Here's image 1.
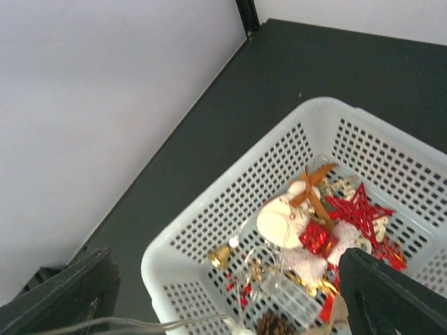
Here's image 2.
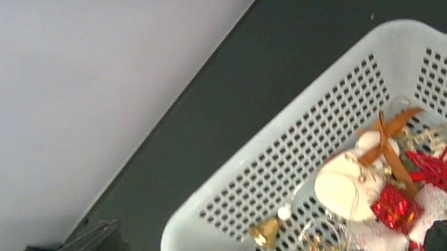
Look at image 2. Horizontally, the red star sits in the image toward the right.
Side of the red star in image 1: right.
